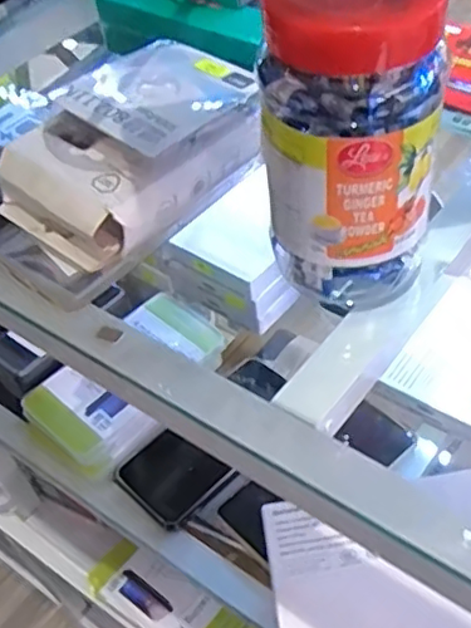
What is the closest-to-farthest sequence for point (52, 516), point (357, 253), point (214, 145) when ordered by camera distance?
point (357, 253) → point (214, 145) → point (52, 516)

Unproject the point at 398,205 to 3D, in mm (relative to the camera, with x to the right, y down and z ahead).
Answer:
(70, -46, 303)

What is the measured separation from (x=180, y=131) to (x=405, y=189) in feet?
0.454

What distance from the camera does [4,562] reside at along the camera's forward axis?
110.9 cm

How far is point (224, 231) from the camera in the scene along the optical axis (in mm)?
694

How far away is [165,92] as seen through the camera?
1.331ft

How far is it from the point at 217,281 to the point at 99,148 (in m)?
0.269

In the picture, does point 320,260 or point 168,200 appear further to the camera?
point 168,200

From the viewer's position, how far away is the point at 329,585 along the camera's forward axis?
38.6 cm

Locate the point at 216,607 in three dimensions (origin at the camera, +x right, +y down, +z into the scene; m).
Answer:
(-0.019, 0.303, 0.703)

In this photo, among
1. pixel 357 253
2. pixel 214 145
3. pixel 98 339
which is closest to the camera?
pixel 357 253

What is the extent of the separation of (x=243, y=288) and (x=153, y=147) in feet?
0.878

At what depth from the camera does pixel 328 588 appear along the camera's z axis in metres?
0.385

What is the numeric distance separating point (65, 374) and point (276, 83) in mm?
398

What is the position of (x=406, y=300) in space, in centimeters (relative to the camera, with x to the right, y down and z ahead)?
(8.7, -0.6, 35.5)

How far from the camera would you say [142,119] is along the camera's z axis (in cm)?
39.1

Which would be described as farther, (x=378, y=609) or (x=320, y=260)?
(x=378, y=609)

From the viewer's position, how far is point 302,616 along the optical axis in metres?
0.377

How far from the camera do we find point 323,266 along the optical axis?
32.9cm

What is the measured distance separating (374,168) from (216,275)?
36.8 cm

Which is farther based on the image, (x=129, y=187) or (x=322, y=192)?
(x=129, y=187)

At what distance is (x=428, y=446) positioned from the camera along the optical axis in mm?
573

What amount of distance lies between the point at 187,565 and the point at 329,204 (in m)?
0.324
